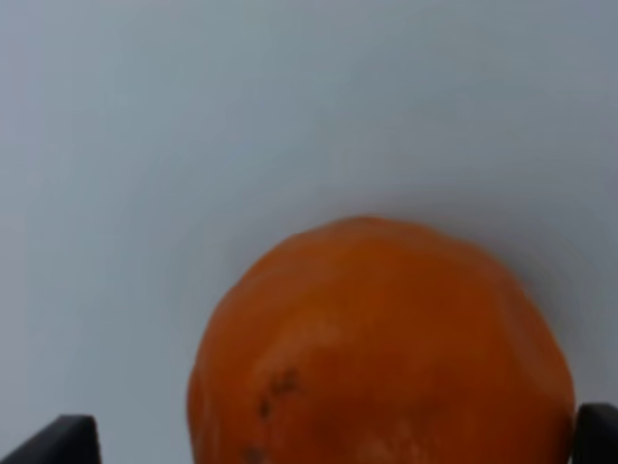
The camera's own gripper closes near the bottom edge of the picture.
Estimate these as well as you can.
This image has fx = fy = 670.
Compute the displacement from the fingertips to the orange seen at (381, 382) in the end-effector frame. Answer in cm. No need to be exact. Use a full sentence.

Along the gripper's own axes, the orange seen at (381, 382) is offset from the fingertips by 1 cm to the right, 2 cm up and 1 cm back.

